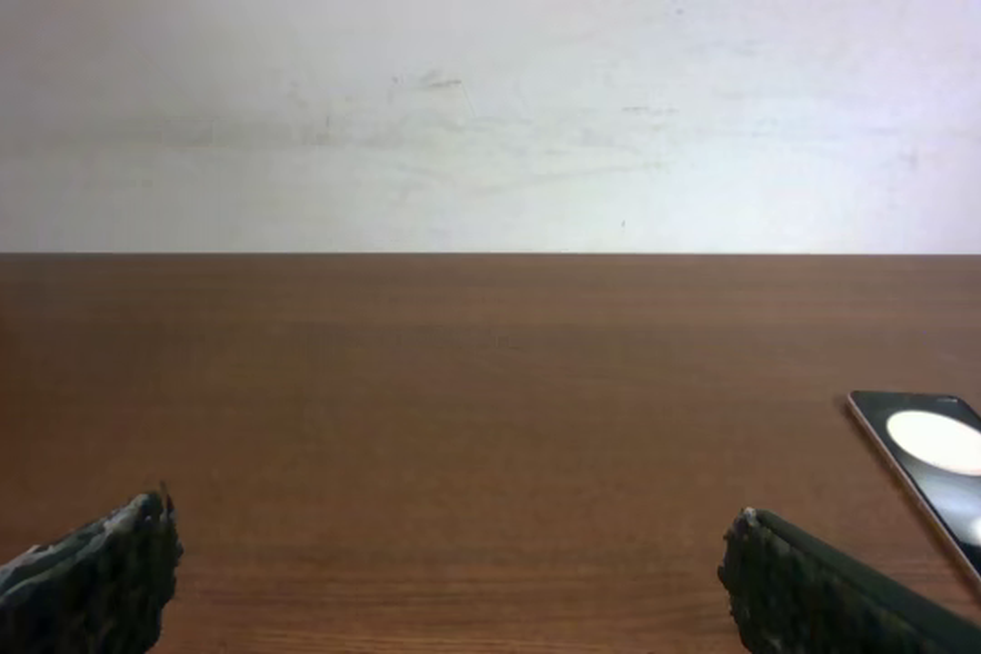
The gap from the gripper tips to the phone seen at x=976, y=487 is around 36.7 cm.
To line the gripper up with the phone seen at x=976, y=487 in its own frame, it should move 28.3 cm to the right and 14.8 cm down.
